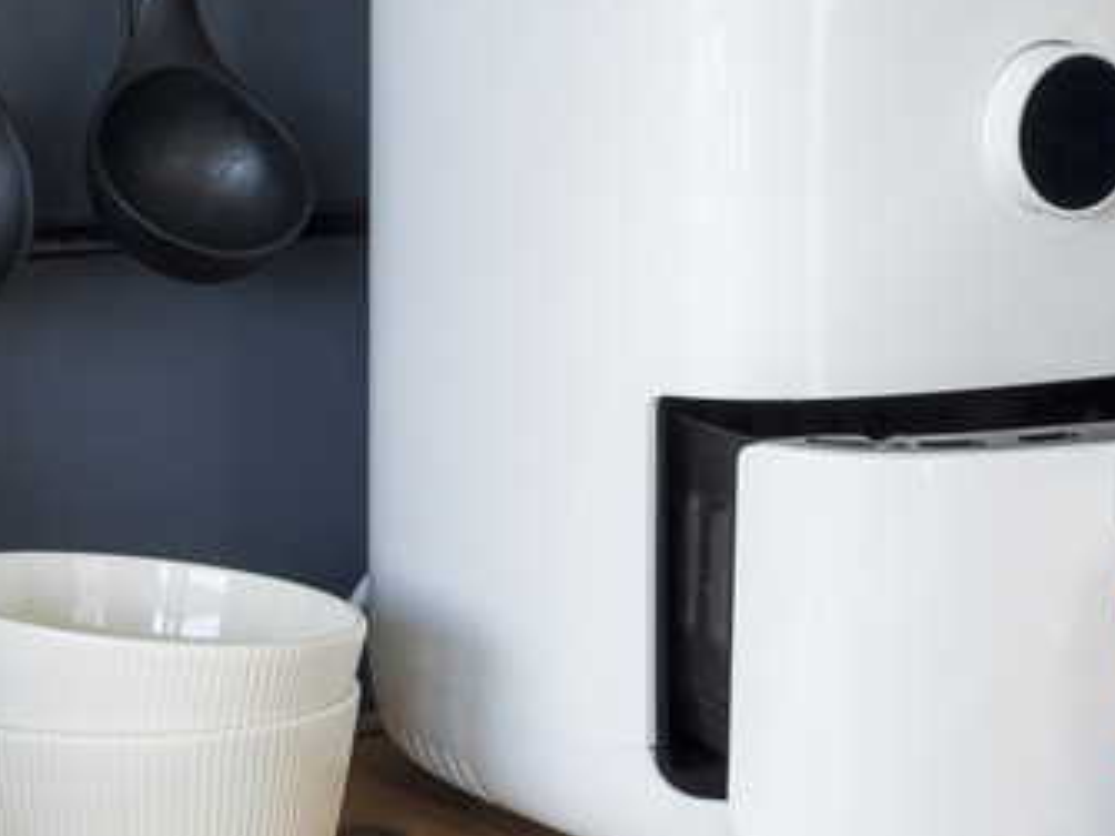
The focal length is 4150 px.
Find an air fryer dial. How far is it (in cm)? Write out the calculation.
Position in the image: (1063, 131)
Endpoints: (1060, 214), (1066, 44)
Apparent span = √((1066 − 1060)² + (214 − 44)²) = 170 px
True span ≈ 5.1 cm
Distance = focal length × true span / apparent span = 4150 × 5.1 / 170 = 124.5 cm
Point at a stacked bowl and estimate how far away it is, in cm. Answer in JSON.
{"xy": [131, 744], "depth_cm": 120.6}
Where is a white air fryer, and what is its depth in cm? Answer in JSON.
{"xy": [830, 358], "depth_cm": 123.2}
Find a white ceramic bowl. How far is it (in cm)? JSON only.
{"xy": [131, 824], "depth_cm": 121.3}
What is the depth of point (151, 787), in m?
1.211
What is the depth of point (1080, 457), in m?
1.205
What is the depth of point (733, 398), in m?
1.234
